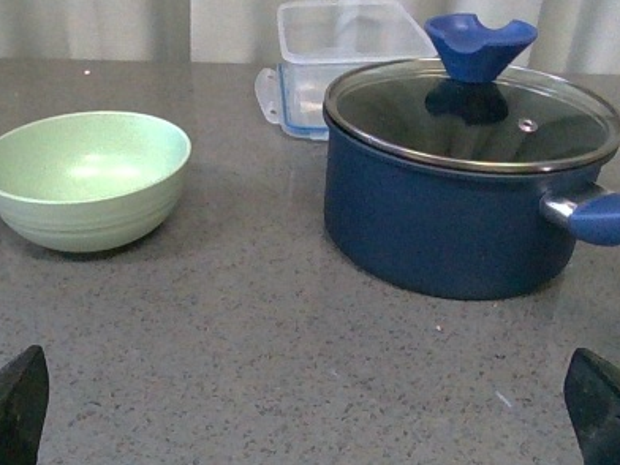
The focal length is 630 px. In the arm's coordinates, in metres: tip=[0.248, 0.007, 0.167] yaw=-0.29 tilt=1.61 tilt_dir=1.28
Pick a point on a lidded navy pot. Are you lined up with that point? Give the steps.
Lidded navy pot: pixel (448, 207)
Going straight down, the gripper lands: below the picture
Error right in the picture: about 0.095 m
Error up in the picture: about 0.214 m
Picture right, in the arm's axes = (cos(yaw), sin(yaw)) = (cos(-0.29), sin(-0.29)) = (0.958, -0.286)
Picture up, in the arm's axes = (-sin(yaw), cos(yaw)) = (0.286, 0.958)
Move = error right * picture right + error up * picture up = 0.095 * (0.958, -0.286) + 0.214 * (0.286, 0.958) = (0.152, 0.178) m
Goal = tip + move = (0.248, 0.007) + (0.152, 0.178) = (0.400, 0.185) m
Length of the move = sqrt(0.152^2 + 0.178^2) = 0.234 m
Lined up (within 0.02 m)? 0.234 >= 0.02, so no
